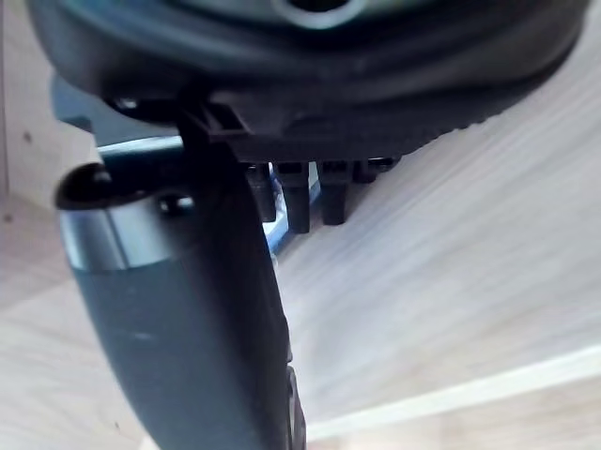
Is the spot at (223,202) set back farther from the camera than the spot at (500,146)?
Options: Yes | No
No

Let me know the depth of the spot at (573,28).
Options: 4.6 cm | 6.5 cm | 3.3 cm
4.6 cm

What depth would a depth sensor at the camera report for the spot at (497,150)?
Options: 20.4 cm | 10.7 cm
10.7 cm

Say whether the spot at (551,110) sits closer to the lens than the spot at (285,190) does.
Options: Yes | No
Yes

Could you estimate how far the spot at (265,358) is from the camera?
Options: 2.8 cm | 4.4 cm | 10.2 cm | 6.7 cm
6.7 cm

